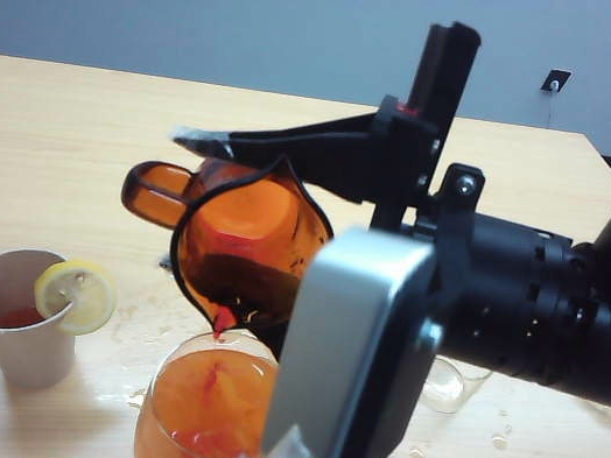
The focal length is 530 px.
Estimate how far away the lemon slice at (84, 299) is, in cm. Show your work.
Physical size ~ 5.3 cm
Edge pixels: (43, 272), (109, 317)
Apparent size = sqrt((109 - 43)**2 + (317 - 272)**2) = 80 px
Distance from the camera = focal length * physical size / apparent size = 530 * 5.3 / 80 = 35.1 cm
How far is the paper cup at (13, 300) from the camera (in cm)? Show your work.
Physical size ~ 10.3 cm
Edge pixels: (8, 252), (24, 386)
Apparent size = sqrt((24 - 8)**2 + (386 - 252)**2) = 135 px
Distance from the camera = focal length * physical size / apparent size = 530 * 10.3 / 135 = 40.4 cm
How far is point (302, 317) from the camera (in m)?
0.116
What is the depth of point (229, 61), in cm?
186.0
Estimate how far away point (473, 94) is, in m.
2.142
